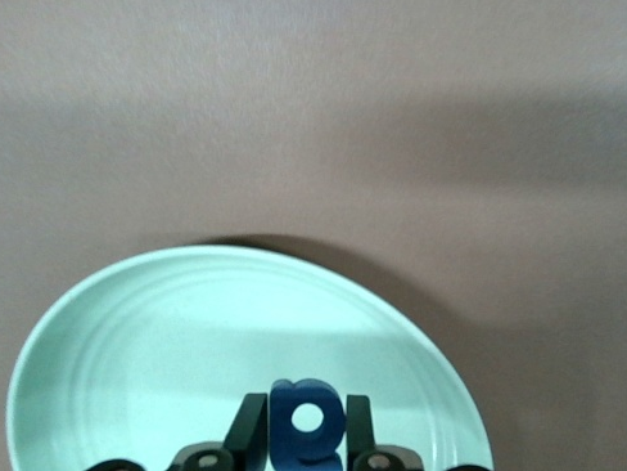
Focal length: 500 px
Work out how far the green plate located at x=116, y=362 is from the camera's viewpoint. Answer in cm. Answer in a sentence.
The range from the camera to the green plate located at x=116, y=362 is 21.7 cm.
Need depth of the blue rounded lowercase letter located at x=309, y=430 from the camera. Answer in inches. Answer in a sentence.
Along the camera's viewing axis, the blue rounded lowercase letter located at x=309, y=430 is 6.2 in out.
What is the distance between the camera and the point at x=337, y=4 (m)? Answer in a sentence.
Along the camera's viewing axis, the point at x=337, y=4 is 0.170 m out.
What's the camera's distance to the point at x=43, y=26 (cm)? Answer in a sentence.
The estimated depth of the point at x=43, y=26 from the camera is 18.9 cm.
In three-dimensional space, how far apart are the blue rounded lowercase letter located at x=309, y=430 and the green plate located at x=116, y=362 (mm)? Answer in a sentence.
The vector from the blue rounded lowercase letter located at x=309, y=430 to the green plate located at x=116, y=362 has a length of 103 mm.
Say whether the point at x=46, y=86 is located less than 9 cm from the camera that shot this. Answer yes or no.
no
